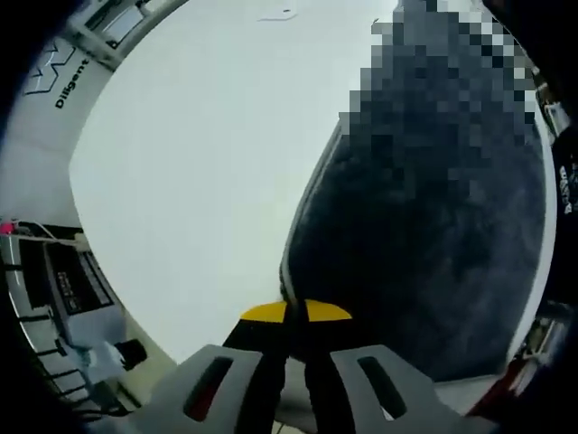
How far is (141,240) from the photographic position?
16.7 cm

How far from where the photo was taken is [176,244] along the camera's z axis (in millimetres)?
157

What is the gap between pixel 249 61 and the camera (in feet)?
0.535

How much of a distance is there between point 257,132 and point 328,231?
101 millimetres

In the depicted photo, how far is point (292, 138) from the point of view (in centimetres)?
14.7

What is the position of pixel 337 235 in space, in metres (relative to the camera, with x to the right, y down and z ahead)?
(0.031, 0.013, 0.129)

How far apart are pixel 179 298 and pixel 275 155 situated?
16.3 centimetres

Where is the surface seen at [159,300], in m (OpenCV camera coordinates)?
(-0.145, 0.092, 0.157)

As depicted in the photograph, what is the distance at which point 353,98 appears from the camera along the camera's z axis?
0.457 feet

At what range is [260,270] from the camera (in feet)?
0.467

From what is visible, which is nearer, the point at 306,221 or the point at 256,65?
the point at 306,221

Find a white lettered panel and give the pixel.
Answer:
(63, 81)

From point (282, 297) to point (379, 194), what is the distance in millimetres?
105

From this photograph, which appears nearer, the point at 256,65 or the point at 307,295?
the point at 307,295

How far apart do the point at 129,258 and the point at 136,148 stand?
0.467 feet

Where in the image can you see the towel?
(424, 244)

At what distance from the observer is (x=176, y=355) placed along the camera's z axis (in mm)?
149

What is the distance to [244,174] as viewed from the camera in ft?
0.494

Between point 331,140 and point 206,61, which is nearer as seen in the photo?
point 331,140
